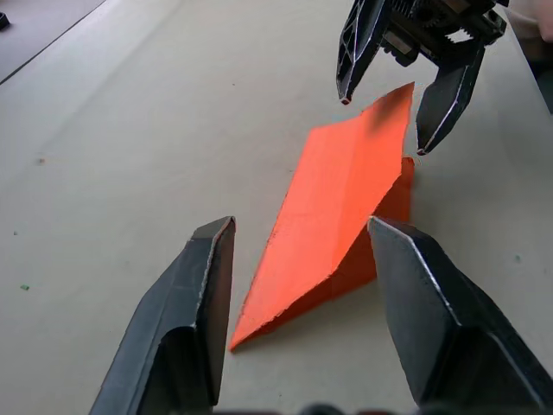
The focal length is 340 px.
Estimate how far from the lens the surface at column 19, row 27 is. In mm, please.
~265 millimetres.

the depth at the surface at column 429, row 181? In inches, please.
~8.5 inches.

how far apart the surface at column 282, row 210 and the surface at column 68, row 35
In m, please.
~0.240 metres.

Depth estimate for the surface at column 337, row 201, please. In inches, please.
~6.6 inches.

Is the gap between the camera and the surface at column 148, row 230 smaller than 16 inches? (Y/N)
Y.

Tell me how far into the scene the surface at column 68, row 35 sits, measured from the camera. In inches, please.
~10.8 inches.

